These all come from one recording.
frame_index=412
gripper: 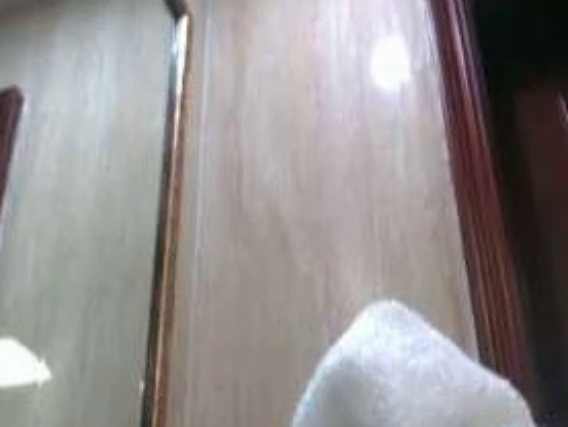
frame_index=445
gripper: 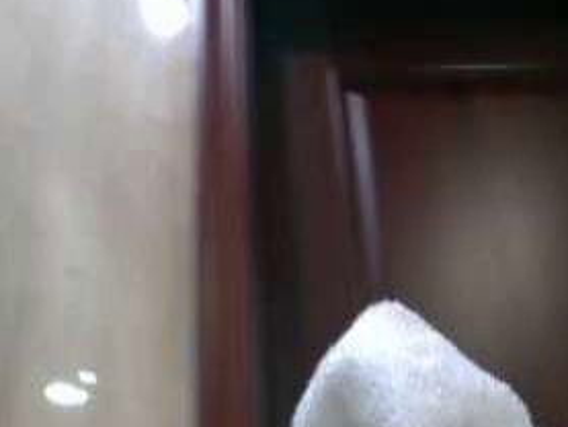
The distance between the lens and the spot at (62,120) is 34.8 inches.
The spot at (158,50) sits 37.0 inches from the camera.
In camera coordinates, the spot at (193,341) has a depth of 29.0 inches.
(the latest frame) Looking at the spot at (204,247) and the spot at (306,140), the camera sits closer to the spot at (204,247).
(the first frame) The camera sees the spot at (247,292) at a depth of 37.2 inches.
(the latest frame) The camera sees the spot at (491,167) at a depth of 37.6 inches.
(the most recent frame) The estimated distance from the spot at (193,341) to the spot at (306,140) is 13.1 inches.
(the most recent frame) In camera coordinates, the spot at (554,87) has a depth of 40.3 inches.
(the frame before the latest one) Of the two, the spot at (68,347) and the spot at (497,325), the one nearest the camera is the spot at (497,325).
